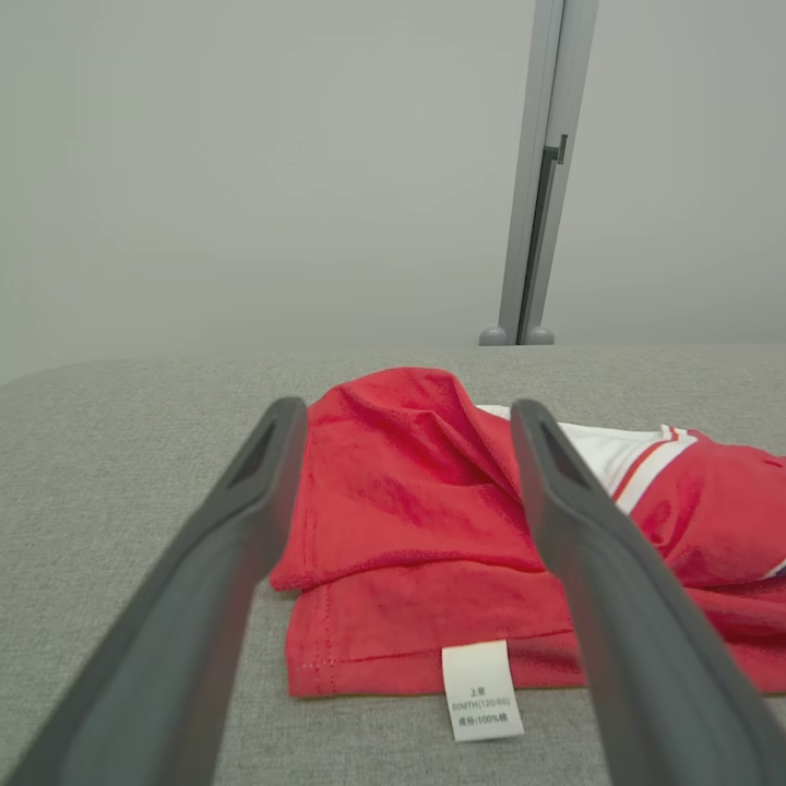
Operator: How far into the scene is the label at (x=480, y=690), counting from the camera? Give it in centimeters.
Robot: about 19.5 centimeters
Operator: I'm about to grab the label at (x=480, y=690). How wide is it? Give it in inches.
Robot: about 1.0 inches
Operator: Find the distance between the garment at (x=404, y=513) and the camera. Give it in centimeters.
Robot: about 25.5 centimeters
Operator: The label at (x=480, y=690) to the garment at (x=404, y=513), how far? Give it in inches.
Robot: about 3.3 inches
